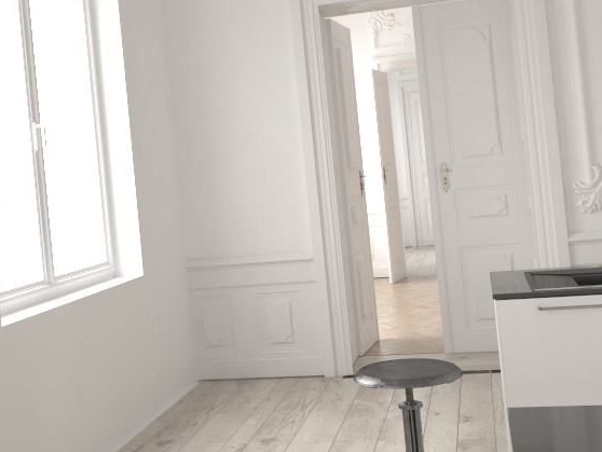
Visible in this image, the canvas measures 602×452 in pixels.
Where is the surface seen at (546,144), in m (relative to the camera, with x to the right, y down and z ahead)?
(1.49, -0.51, 5.98)

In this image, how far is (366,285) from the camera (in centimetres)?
717

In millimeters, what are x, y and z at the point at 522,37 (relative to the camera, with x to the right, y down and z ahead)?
(1360, -1166, 5967)

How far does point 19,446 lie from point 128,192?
196 centimetres

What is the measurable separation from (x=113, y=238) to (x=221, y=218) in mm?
992

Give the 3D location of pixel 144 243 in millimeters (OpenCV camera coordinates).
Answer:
(-933, 103, 5629)

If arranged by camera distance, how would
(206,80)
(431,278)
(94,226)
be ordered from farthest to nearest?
(431,278) > (206,80) > (94,226)

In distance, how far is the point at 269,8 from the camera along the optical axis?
20.5ft

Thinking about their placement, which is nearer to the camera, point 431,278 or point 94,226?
point 94,226

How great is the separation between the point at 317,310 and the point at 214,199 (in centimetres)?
101

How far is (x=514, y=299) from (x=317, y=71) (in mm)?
3280

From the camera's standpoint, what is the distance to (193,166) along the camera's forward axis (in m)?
6.40

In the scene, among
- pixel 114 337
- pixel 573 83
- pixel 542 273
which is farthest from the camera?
pixel 573 83

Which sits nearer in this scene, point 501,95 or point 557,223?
point 557,223

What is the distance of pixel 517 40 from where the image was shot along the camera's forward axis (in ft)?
19.6

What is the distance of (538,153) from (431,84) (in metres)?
1.01

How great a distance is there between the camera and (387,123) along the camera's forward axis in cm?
1109

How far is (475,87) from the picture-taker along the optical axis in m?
6.59

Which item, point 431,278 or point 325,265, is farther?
point 431,278

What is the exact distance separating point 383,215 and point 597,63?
504 centimetres

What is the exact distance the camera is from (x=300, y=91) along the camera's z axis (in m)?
6.19

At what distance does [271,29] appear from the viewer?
624cm

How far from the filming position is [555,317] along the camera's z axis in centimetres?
319
